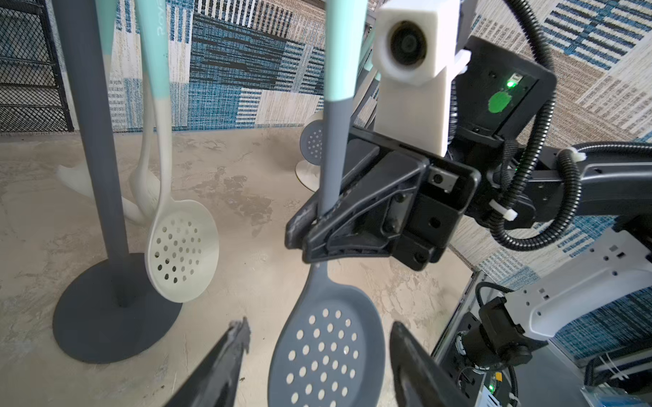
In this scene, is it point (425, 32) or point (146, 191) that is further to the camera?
point (146, 191)

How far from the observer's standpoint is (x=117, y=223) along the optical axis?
21.7 centimetres

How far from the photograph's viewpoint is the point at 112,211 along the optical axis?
8.03 inches

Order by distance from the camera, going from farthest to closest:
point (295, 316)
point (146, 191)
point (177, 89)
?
point (177, 89)
point (146, 191)
point (295, 316)

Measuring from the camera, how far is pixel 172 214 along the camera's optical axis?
0.820ft

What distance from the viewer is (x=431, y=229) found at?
15.0 centimetres

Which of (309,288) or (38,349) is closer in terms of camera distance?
(309,288)

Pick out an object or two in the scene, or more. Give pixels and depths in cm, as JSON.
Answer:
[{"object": "cream skimmer", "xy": [180, 247], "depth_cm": 26.3}]

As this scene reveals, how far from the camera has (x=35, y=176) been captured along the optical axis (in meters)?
0.371

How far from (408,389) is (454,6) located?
0.149 meters

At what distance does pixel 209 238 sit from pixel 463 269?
683 millimetres

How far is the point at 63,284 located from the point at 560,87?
0.958 meters

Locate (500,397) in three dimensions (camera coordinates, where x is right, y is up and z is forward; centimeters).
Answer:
(32.6, -34.0, 47.4)

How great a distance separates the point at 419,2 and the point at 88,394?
43.5cm

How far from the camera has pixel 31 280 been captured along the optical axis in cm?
29.2

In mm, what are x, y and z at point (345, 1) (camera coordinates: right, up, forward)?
(6, 56, 70)

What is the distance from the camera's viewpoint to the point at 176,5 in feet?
1.466

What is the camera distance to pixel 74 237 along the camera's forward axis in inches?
13.39
